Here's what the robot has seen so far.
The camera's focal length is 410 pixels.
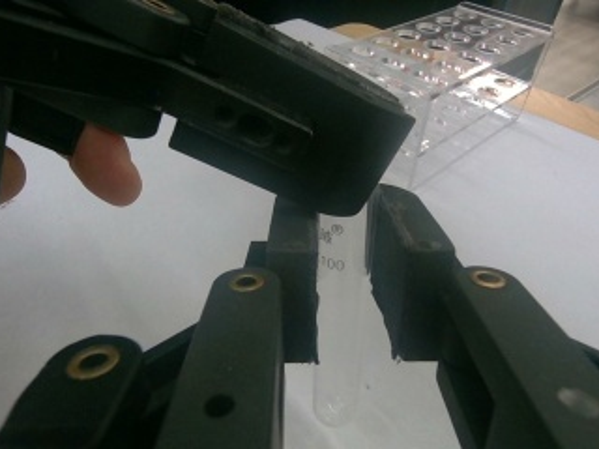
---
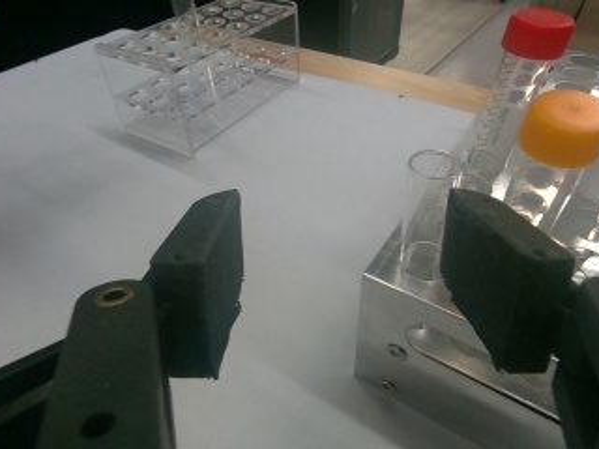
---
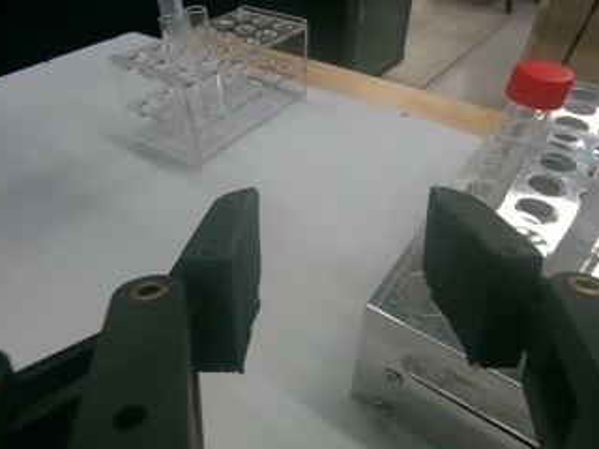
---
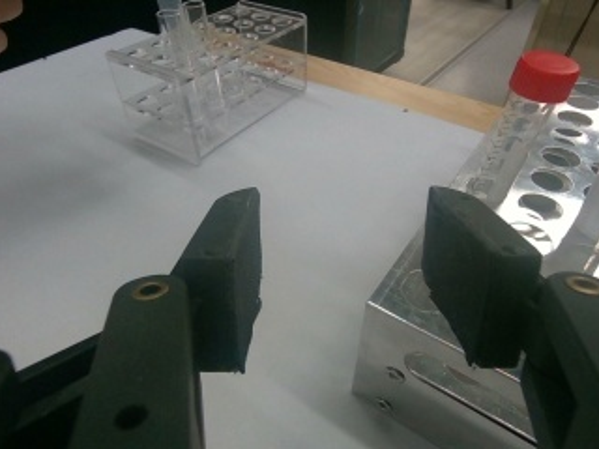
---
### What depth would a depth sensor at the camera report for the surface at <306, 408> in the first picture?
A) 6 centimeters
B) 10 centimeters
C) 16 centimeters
C)

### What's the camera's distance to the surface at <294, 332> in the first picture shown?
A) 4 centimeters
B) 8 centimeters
B)

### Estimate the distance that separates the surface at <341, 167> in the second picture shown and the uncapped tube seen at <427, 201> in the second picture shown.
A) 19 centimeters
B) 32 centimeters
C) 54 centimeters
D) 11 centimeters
A)

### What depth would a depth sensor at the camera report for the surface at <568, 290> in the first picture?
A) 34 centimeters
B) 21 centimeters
B)

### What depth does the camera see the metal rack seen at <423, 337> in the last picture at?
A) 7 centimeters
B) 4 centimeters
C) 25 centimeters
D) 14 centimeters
D)

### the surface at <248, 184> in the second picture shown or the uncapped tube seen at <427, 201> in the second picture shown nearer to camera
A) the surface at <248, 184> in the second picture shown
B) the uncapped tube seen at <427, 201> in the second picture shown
B)

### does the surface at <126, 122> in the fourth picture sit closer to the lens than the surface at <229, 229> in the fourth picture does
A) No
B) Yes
A)

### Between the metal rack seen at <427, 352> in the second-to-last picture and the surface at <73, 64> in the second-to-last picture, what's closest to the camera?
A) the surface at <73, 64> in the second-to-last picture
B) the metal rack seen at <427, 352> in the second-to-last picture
B)

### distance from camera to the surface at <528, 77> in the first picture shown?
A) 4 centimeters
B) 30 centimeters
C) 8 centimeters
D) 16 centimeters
B)

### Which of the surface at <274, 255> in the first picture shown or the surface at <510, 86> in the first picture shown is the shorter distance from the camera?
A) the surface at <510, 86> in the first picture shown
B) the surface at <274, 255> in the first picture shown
B)

